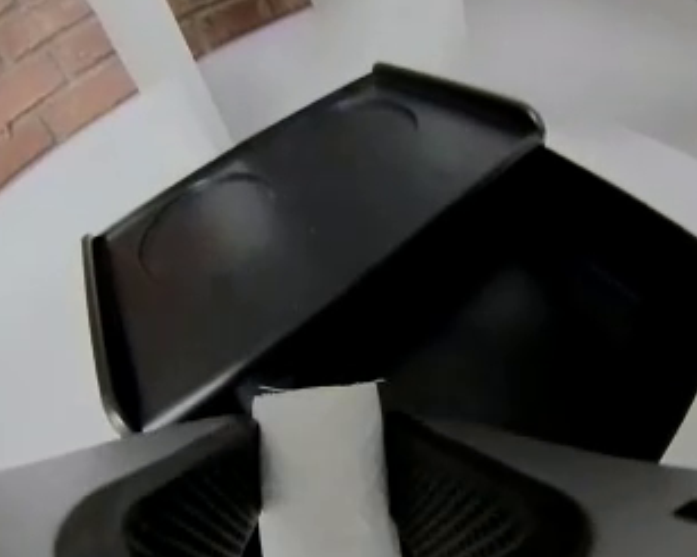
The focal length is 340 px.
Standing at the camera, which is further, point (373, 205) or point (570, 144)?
point (570, 144)

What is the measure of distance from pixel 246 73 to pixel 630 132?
0.406 metres

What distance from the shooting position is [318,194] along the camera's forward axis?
0.172m

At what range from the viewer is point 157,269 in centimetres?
16.3

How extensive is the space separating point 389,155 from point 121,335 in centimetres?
16.4

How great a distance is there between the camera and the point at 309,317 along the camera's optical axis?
0.430 ft

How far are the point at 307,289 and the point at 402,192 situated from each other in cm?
6.7

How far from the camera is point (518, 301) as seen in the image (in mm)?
188

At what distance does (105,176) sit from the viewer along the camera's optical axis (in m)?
0.292

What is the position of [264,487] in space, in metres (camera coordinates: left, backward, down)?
(0.025, -0.096, 0.064)

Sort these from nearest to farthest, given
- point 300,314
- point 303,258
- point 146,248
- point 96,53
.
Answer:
point 300,314 → point 303,258 → point 146,248 → point 96,53

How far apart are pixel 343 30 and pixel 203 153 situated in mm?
258

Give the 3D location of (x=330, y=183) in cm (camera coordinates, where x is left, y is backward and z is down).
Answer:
(0.9, -17.5, -5.0)

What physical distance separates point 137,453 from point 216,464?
0.020 meters

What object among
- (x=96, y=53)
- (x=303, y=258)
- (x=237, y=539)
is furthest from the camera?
(x=96, y=53)

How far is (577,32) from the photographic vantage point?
0.786 feet

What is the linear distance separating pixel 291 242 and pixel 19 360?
256 mm

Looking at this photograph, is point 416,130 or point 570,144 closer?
point 416,130

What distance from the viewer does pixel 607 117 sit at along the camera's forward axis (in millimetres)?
265

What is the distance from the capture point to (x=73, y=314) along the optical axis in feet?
0.734

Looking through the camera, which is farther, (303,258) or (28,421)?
(28,421)

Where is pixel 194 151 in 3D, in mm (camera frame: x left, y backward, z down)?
(153, -304, -125)

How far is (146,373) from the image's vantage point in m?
0.130
